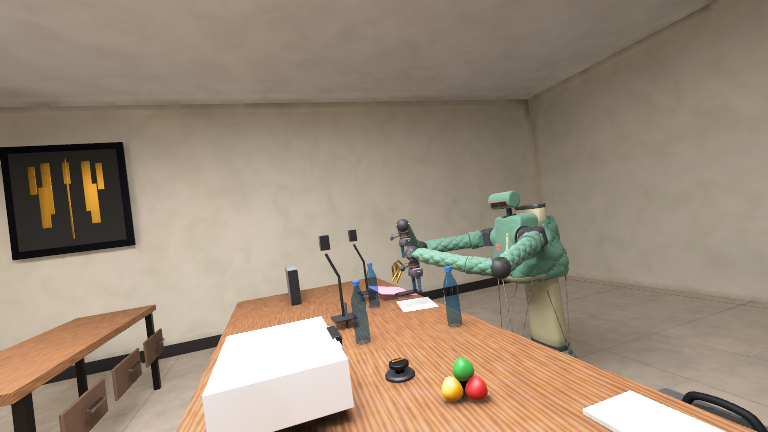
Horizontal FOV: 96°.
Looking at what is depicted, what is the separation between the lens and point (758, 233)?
333.3 cm

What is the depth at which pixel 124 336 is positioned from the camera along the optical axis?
3953 mm

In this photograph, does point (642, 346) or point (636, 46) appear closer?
point (642, 346)

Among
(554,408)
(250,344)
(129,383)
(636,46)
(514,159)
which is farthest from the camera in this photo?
(514,159)

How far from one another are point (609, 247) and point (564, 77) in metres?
2.535

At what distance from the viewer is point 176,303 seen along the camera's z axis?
4132 mm

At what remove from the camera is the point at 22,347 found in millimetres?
2258

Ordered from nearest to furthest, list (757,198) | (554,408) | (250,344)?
(554,408)
(250,344)
(757,198)

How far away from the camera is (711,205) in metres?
3.658

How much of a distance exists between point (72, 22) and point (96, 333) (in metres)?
2.253

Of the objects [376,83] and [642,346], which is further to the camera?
[376,83]

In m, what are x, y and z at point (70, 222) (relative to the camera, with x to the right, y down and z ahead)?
(-3.427, 0.071, 3.782)

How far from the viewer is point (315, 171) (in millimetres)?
4729

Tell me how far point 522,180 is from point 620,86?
188.1 centimetres

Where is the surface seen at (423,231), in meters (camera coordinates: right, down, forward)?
(0.593, 0.233, 5.189)

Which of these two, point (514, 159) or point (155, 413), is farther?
point (514, 159)

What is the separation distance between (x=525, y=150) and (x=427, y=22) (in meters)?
3.428

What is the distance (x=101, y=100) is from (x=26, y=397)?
3.491 m

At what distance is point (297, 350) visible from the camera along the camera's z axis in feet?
3.372

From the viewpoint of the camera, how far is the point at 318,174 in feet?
15.552

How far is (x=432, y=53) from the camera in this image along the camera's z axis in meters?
3.771

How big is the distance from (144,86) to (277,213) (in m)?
1.966

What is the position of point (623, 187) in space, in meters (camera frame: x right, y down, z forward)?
(3.136, -0.373, 4.530)
